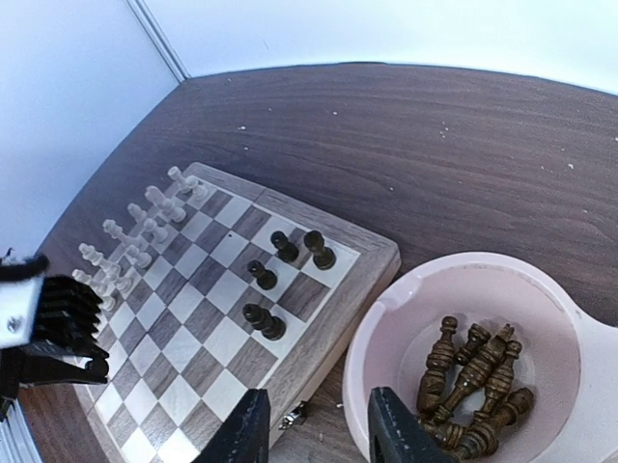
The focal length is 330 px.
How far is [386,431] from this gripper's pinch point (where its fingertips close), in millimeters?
27

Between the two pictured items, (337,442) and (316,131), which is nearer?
(337,442)

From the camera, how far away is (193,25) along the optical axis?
0.58 meters

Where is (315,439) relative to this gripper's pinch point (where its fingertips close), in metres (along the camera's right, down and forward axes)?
(-0.001, 0.088, 0.098)

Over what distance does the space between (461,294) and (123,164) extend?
23.33 inches

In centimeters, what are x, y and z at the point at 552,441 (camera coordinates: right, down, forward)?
(11.6, 10.3, 10.5)

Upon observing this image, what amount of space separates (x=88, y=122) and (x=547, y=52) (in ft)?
2.77

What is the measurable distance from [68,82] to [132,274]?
53.1 cm

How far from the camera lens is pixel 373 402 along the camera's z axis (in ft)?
0.29

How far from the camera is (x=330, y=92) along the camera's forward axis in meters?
0.43

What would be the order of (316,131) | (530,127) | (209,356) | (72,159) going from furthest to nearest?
1. (72,159)
2. (316,131)
3. (530,127)
4. (209,356)

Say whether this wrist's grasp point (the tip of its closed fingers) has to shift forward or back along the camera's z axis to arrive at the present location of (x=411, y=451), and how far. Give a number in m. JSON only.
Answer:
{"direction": "back", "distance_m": 0.034}

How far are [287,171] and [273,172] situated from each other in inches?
0.68

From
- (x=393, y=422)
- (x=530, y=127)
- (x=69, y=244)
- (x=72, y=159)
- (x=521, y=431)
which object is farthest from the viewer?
(x=72, y=159)

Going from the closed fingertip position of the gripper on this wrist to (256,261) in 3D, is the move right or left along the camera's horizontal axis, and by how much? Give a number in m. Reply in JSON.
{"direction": "left", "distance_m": 0.042}

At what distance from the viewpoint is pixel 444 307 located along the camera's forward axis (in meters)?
0.20

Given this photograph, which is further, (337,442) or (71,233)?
(71,233)

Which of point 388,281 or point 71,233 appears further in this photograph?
point 71,233

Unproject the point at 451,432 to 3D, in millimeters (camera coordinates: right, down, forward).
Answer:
(77, 114, 147)

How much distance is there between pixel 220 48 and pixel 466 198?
60.2cm

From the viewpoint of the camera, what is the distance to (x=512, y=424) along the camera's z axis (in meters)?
0.14

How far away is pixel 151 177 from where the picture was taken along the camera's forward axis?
464 millimetres

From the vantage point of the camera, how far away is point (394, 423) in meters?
0.07

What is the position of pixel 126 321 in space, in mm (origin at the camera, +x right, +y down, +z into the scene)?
(-181, 90, 272)

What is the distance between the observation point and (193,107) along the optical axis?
0.57 m

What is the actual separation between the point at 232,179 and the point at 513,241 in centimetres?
27.6

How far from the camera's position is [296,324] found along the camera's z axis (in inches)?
8.68
